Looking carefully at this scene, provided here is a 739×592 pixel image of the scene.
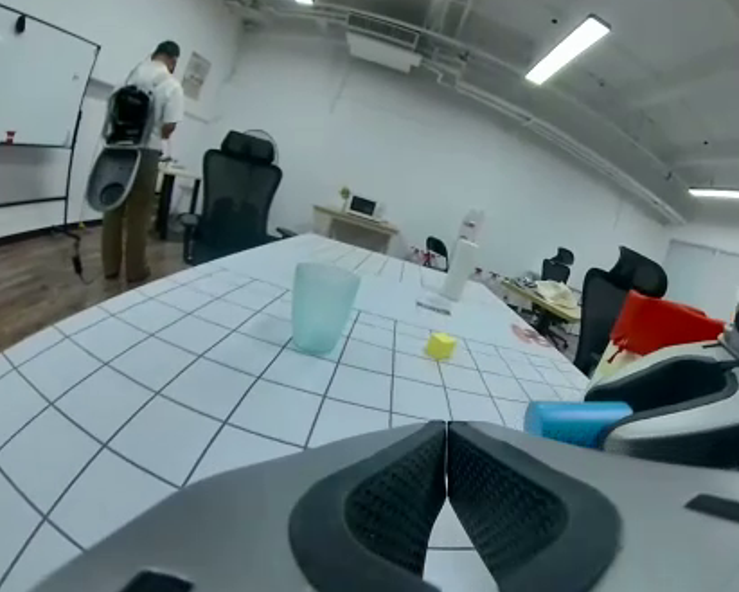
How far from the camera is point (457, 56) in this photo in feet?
7.879

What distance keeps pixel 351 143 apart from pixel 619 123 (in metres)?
4.453

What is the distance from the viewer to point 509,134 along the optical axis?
132.05 inches

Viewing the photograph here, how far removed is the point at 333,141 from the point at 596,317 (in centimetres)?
396.8

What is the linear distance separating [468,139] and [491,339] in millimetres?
3967

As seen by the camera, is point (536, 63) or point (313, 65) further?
point (313, 65)

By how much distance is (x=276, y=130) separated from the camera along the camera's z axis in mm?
3719

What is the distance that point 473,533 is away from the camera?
0.074 metres

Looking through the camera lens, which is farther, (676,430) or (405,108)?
(405,108)

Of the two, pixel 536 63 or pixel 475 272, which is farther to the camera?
pixel 475 272

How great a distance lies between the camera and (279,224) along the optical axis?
4.042 meters

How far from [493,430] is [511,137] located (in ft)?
15.053

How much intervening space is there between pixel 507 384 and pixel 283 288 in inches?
16.74

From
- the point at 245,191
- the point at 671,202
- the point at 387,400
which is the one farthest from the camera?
the point at 671,202

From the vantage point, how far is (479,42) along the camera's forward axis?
104.88 inches

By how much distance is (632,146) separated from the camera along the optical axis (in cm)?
279.5

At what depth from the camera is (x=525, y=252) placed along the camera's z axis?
147.53 inches

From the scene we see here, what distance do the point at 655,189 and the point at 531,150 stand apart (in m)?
2.626

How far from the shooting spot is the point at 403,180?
373.4 centimetres

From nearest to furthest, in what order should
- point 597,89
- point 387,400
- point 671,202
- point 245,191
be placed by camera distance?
1. point 387,400
2. point 245,191
3. point 597,89
4. point 671,202

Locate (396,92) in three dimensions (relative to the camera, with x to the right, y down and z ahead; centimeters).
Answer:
(24.3, -297.6, 343.2)

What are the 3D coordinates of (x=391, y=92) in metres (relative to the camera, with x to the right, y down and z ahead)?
(0.165, -2.969, 3.439)

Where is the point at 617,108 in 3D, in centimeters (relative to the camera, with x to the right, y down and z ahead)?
(359.7, -297.6, 248.8)
